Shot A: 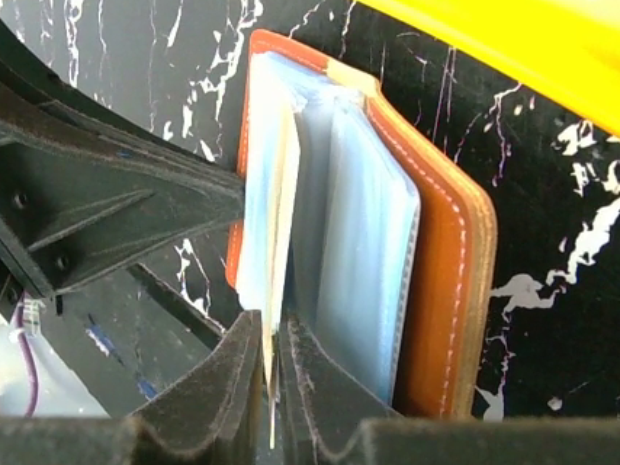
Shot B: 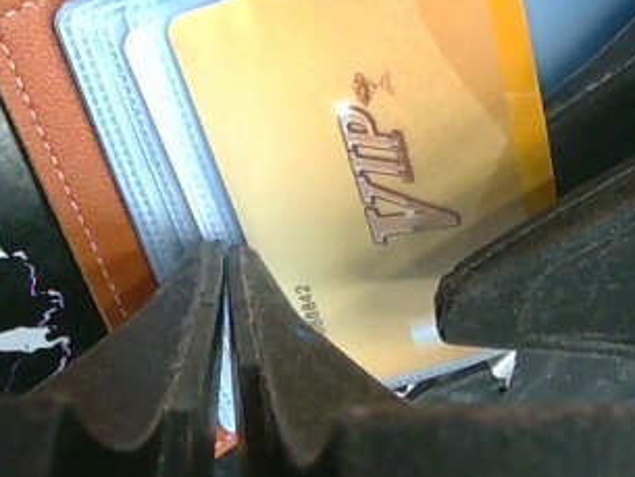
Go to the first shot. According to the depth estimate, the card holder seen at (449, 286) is 0.11 m from the camera.
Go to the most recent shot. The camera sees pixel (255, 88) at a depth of 0.13 m.
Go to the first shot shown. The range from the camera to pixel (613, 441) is 0.03 m.
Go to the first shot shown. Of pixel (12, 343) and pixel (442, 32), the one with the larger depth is pixel (12, 343).
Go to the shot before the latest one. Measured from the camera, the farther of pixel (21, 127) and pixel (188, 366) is pixel (188, 366).
